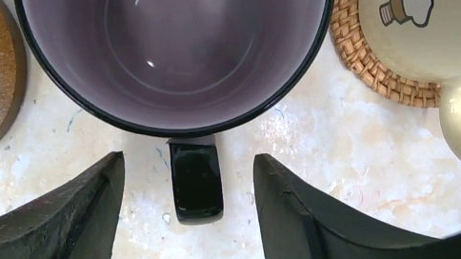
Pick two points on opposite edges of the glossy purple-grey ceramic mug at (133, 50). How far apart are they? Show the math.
Actual size: about 7.8 cm
Edges: (33, 50), (317, 50)
Apparent size = 317 - 33 = 284 px
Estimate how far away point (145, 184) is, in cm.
19.9
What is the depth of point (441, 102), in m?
0.178
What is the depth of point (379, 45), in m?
0.179
